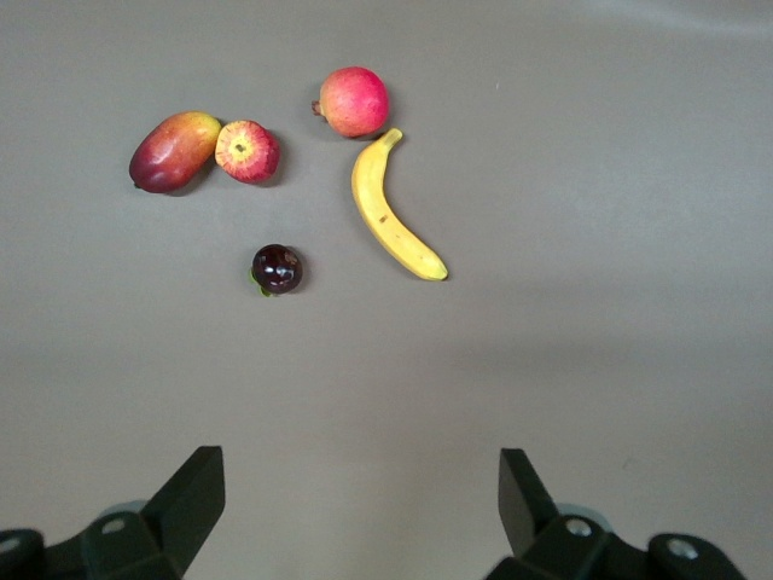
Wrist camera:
> In this photo, which way must the apple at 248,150 travel vertically to reach the banana: up or down?
a) up b) down
b
> which way does the apple need to move to get to the banana? left or right?
a) right b) left
a
> Image-frame direction for moving the pinkish-red round fruit at 353,103 into line with the gripper: left or right?
a) right b) left
a
> vertically in the picture, does the banana go down or up to reach the pinkish-red round fruit at 353,103?
a) up b) down
a
